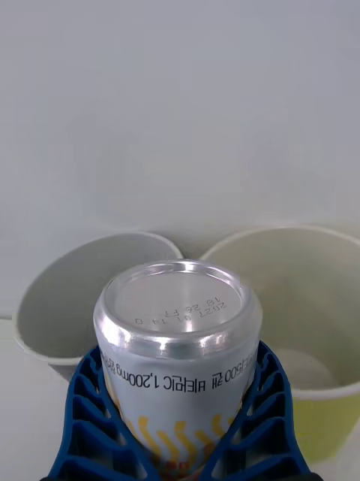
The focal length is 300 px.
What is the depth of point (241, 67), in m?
0.26
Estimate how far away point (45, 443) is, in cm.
41.6
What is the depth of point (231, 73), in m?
0.26
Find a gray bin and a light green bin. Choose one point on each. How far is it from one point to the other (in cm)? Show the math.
Gray bin: at (71, 305), depth ≈ 40.0 cm
Light green bin: at (322, 300), depth ≈ 36.0 cm
Offset across the image ≈ 32.3 cm
Depth offset = 40.0 - 36.0 = 4.0 cm
Distance = √(offset across the image² + depth offset²) = √(32.3² + 4.0²) = 32.5 cm
